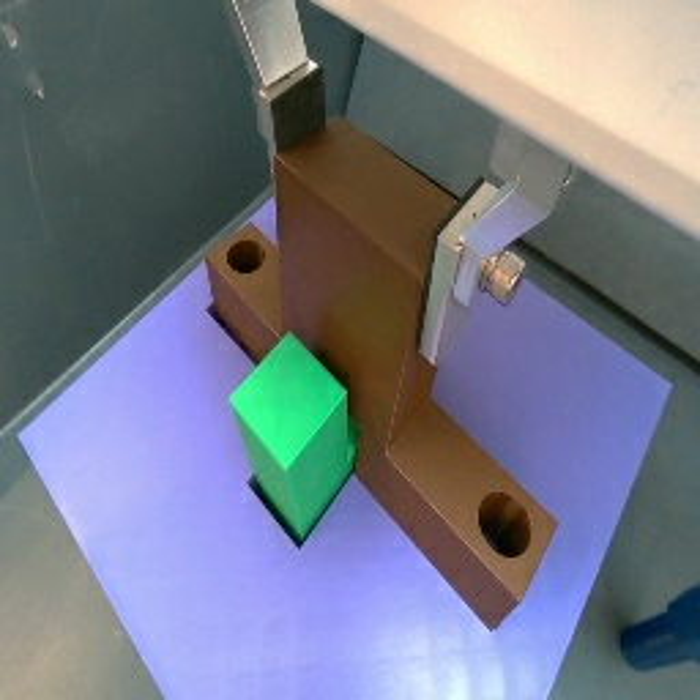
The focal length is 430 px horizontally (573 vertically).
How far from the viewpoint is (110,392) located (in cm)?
21.4

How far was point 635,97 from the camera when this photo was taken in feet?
0.196

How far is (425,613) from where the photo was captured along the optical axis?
6.65 inches

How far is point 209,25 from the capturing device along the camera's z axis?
286 millimetres

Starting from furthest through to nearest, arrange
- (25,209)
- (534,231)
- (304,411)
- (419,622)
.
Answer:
(534,231) → (25,209) → (419,622) → (304,411)

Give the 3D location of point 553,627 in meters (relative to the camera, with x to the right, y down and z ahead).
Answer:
(0.083, 0.082, 0.166)

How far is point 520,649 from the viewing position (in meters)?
0.163

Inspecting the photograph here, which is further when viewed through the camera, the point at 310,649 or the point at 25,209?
the point at 25,209

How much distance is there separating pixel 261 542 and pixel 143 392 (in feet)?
0.282

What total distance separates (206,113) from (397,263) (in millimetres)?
245

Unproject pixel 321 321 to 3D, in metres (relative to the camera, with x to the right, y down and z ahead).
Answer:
(-0.008, -0.008, 0.158)

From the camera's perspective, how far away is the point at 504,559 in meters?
0.149

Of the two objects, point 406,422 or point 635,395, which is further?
point 635,395

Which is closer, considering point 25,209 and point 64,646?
point 64,646

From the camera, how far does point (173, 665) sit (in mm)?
161

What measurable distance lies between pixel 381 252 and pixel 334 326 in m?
0.039

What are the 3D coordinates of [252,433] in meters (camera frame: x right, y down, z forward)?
(-0.031, 0.022, 0.146)

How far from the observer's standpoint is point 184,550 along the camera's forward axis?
18.0cm

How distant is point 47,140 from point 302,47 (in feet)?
0.628

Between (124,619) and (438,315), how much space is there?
152 mm

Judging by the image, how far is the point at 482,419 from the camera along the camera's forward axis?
0.205 m

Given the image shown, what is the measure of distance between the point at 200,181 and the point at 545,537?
28.1 cm

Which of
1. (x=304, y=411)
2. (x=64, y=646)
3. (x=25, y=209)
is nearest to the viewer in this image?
(x=304, y=411)
